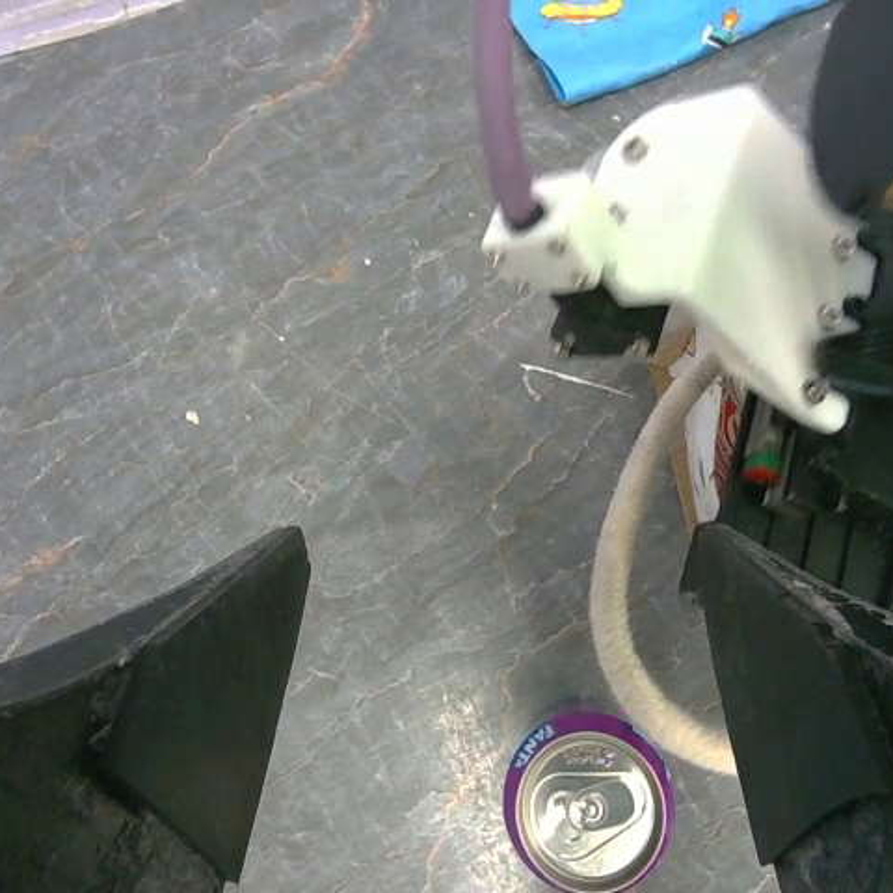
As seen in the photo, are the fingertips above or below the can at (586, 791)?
Above.
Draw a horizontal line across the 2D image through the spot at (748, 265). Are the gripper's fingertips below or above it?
Below.
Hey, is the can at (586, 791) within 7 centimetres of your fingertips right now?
Nope.
